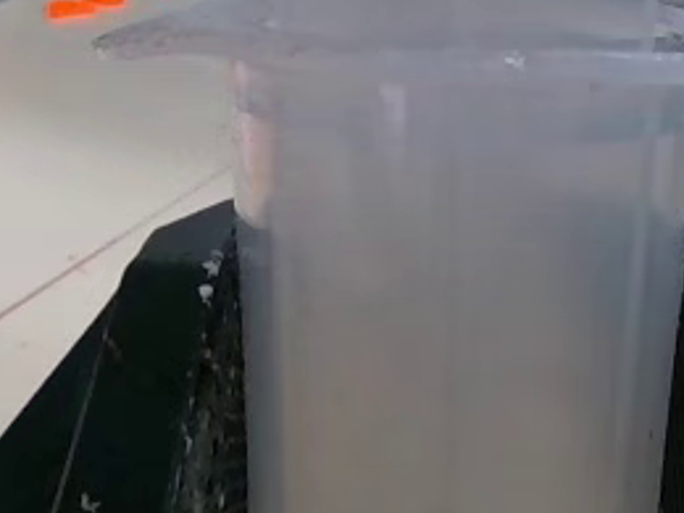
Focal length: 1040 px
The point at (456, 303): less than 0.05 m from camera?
nope
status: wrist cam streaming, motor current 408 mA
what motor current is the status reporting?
408 mA
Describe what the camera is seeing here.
A close-up of a cloudy, translucent plastic piece with a flared rim, next to a dark part with white specks, over a pale surface with a bit of bright orange in the top left corner.
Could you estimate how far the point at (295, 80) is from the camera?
About 0.071 m.
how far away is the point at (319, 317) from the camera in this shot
About 0.077 m from the camera.
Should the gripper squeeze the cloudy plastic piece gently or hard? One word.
Gently
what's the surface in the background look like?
Off-white with a thin reddish line
